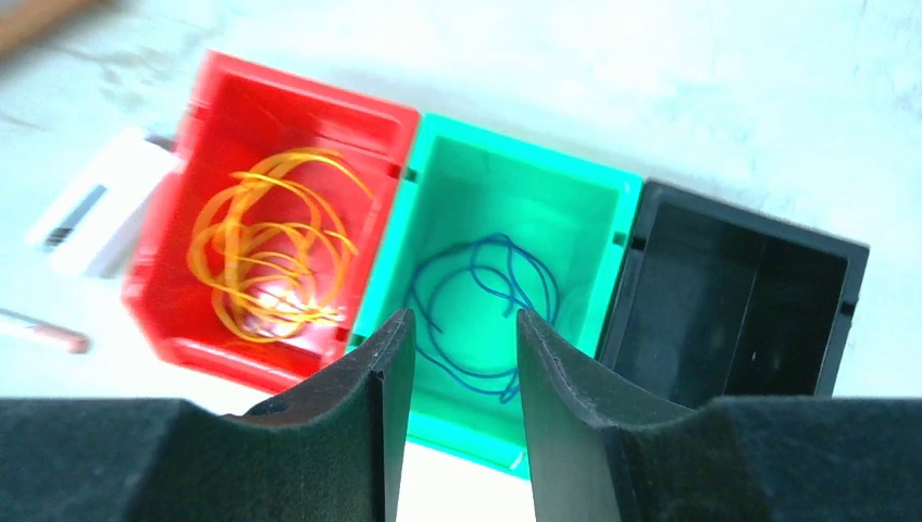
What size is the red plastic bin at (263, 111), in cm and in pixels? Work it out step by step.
Real size ≈ 17.9 cm
Edge pixels: (216, 374), (311, 80)
Apparent size = √((311 - 216)² + (374 - 80)²) = 309 px
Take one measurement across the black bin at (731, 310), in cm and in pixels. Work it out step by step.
Real size ≈ 11.8 cm
Edge pixels: (621, 279), (844, 343)
Apparent size = √((844 - 621)² + (343 - 279)²) = 232 px
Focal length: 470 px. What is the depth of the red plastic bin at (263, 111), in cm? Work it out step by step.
Distance = focal length · real size / apparent size = 470 · 17.9 / 309 = 27.2 cm
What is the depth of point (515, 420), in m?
0.302
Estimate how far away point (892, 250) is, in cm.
32.0
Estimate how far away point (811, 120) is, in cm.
32.6
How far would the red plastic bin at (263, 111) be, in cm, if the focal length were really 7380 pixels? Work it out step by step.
Distance = focal length · real size / apparent size = 7380 · 17.9 / 309 = 427.5 cm
